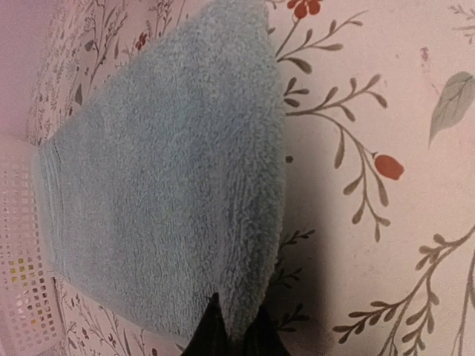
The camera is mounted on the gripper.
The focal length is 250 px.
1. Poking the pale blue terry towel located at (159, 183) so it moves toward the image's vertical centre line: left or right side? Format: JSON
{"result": "left"}
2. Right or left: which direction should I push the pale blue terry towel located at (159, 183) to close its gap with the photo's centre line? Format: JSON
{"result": "right"}
